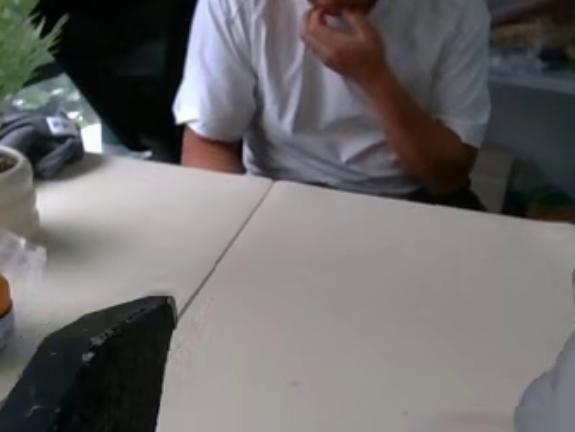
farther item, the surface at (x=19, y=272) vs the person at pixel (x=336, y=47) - the person at pixel (x=336, y=47)
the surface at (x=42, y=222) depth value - 25.8 inches
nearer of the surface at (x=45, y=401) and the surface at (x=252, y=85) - the surface at (x=45, y=401)
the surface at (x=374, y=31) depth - 35.1 inches
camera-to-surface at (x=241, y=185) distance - 32.0 inches
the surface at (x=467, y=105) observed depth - 37.5 inches
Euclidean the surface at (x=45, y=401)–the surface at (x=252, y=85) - 36.4 inches
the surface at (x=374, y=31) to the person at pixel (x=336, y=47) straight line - 2.1 inches
